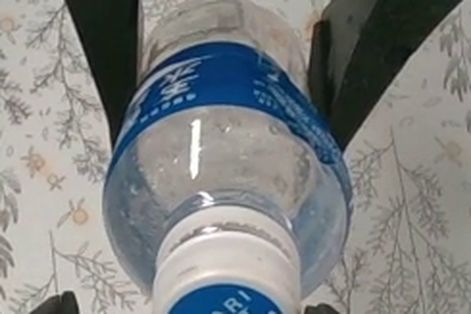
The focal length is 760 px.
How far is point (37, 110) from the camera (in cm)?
45.3
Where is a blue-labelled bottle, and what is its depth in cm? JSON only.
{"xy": [225, 187], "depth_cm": 17.0}
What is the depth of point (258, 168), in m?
0.17
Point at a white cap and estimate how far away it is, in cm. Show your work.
Location: (225, 291)
Endpoints: (152, 297), (300, 297)
Apparent size = 300 - 152 = 148 px
True size ≈ 2.9 cm
Depth = focal length · true size / apparent size = 760 · 2.9 / 148 = 14.9 cm
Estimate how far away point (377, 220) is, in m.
0.45
